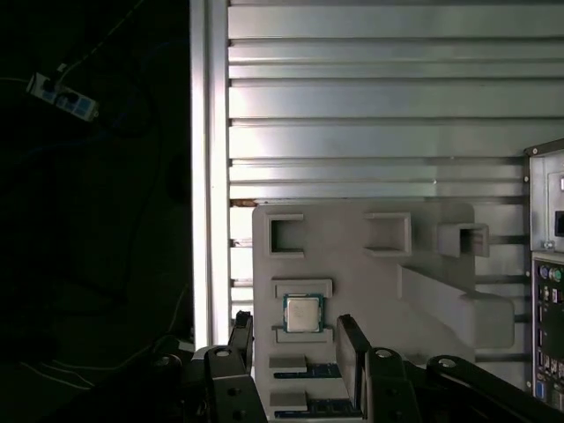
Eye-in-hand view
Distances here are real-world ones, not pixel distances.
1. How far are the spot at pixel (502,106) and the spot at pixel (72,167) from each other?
1258 mm
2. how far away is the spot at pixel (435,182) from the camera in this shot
346 mm
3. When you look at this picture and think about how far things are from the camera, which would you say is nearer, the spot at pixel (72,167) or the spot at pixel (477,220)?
the spot at pixel (477,220)
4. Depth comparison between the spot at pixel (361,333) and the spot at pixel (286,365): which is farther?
the spot at pixel (286,365)
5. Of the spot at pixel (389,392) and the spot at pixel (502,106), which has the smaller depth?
the spot at pixel (389,392)
